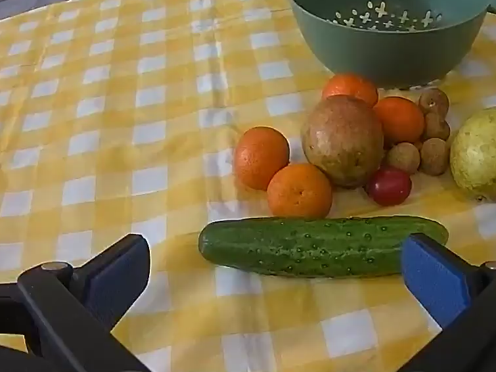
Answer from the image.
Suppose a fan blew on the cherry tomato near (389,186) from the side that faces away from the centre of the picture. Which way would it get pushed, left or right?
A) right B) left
B
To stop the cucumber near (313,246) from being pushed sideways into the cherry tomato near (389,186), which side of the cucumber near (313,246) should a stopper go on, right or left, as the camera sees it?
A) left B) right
B
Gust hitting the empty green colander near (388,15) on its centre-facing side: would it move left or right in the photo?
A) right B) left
A
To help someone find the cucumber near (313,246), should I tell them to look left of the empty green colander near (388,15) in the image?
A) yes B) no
A
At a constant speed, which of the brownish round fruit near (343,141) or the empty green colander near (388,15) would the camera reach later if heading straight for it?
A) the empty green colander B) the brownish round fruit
A
